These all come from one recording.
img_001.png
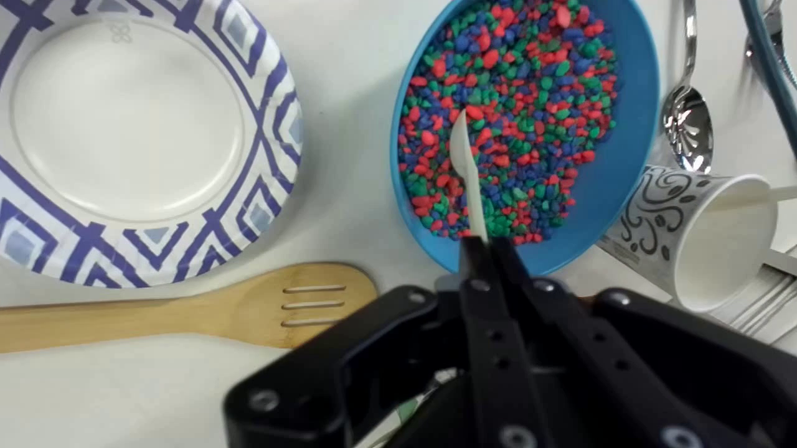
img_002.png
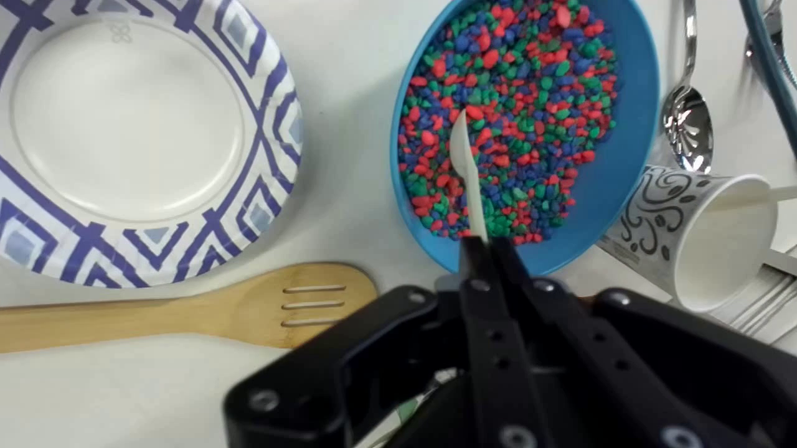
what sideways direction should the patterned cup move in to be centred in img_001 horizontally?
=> left
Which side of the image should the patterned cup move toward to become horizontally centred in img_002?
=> left
